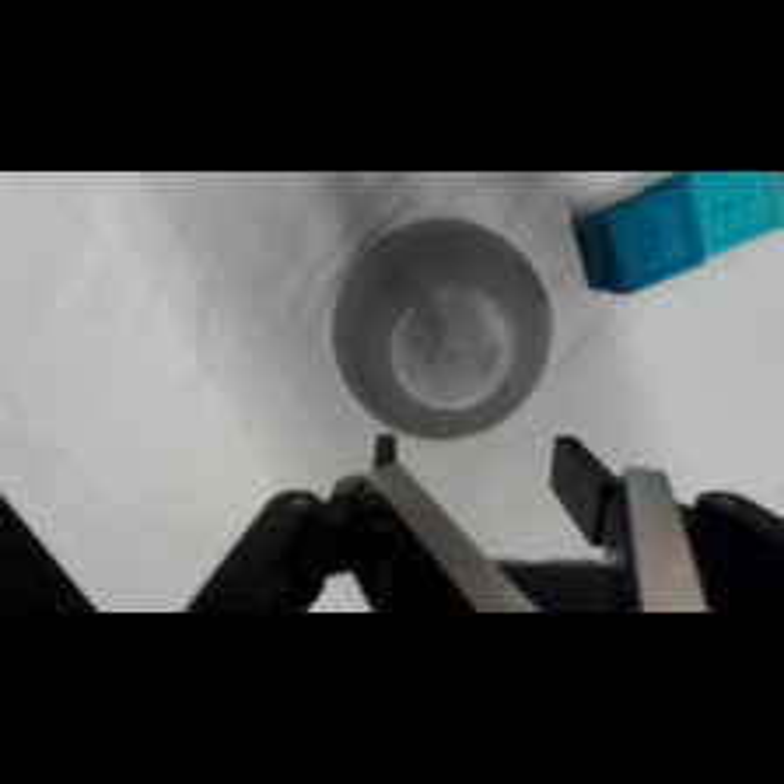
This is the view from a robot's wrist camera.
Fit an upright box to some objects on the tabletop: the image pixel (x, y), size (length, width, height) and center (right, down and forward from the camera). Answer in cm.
gray cup: [442, 330], [15.4, 15.0, 6.6], [3.8, -4.6, 31.7] cm
blue block: [593, 239], [5.6, 1.1, 4.5], [14.9, -10.2, 31.4] cm

